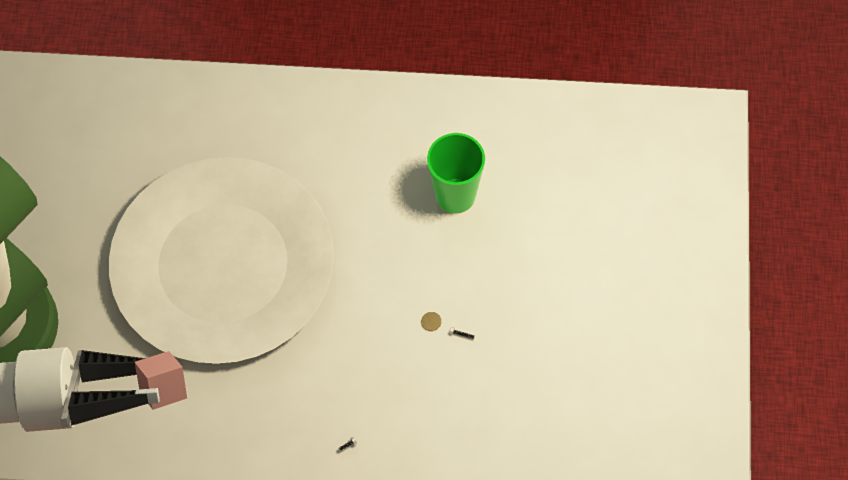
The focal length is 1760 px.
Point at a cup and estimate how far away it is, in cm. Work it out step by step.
Position in the image: (456, 166)
Edge pixels: (430, 173), (481, 173)
Span in the image = 481 − 430 = 51 px
Real span ≈ 5.9 cm
Depth = focal length × real span ÷ span in the image = 1760 × 5.9 ÷ 51 = 203.6 cm
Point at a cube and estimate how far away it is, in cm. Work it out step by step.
Position in the image: (162, 378)
Edge pixels: (154, 356), (168, 403)
Span in the image = √((168 − 154)² + (403 − 356)²) = 49 px
Real span ≈ 4.5 cm
Depth = focal length × real span ÷ span in the image = 1760 × 4.5 ÷ 49 = 161.6 cm
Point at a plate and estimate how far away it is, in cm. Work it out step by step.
Position in the image: (221, 260)
Edge pixels: (118, 306), (323, 214)
Span in the image = √((323 − 118)² + (306 − 214)²) = 225 px
Real span ≈ 25.7 cm
Depth = focal length × real span ÷ span in the image = 1760 × 25.7 ÷ 225 = 201.0 cm
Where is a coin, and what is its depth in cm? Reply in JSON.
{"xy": [431, 321], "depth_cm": 200.0}
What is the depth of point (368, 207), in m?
2.06
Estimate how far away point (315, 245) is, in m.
2.03
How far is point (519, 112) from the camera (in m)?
2.11
